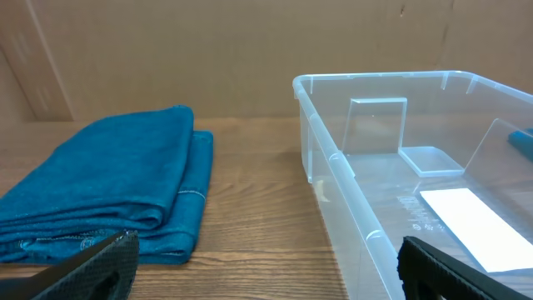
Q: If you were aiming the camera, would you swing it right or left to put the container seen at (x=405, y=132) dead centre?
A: Right
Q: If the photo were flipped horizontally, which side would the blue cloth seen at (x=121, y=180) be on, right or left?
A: Right
